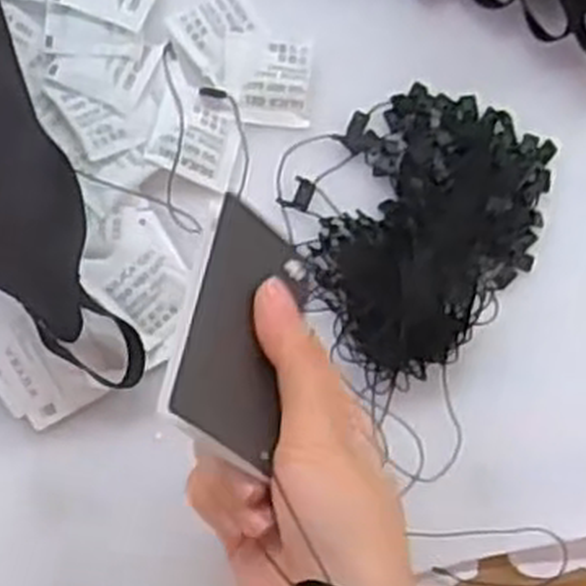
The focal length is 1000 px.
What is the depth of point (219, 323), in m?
0.330
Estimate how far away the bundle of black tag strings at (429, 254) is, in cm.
42.3
